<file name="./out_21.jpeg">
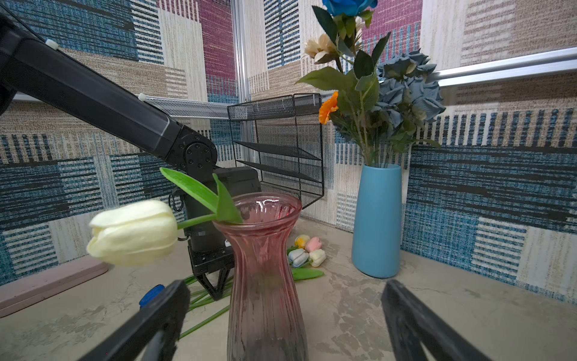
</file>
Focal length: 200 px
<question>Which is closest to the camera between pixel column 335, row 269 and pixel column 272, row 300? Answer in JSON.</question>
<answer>{"estimate": "pixel column 272, row 300"}</answer>
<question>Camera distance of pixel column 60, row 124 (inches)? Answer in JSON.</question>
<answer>{"estimate_in": 20.2}</answer>
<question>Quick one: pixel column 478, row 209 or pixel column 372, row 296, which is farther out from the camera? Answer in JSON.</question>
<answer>{"estimate": "pixel column 478, row 209"}</answer>
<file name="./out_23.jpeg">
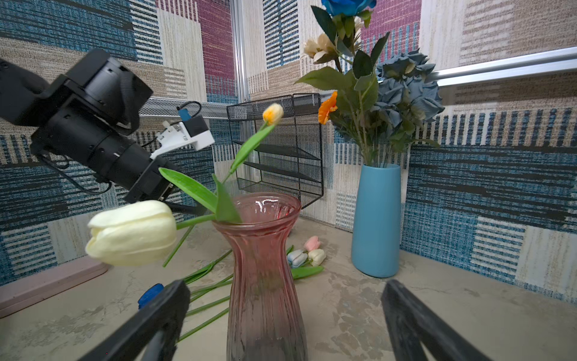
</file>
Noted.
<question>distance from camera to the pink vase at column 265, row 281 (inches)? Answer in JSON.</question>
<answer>{"estimate_in": 8.1}</answer>
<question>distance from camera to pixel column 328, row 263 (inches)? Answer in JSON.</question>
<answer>{"estimate_in": 19.0}</answer>
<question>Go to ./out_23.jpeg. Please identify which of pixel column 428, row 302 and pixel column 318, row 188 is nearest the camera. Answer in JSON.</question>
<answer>{"estimate": "pixel column 428, row 302"}</answer>
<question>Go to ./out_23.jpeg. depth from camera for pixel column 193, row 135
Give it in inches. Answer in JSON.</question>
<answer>{"estimate_in": 12.2}</answer>
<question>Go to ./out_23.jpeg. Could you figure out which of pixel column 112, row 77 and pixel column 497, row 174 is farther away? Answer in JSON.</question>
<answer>{"estimate": "pixel column 497, row 174"}</answer>
